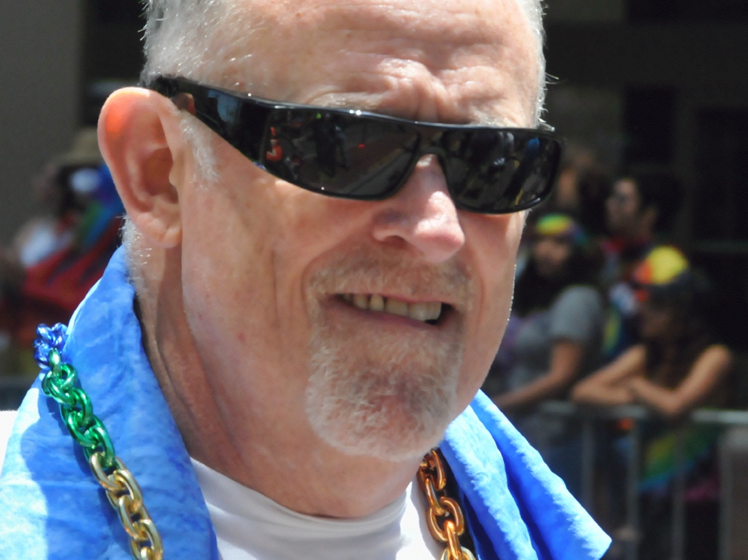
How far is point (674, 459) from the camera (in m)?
5.344
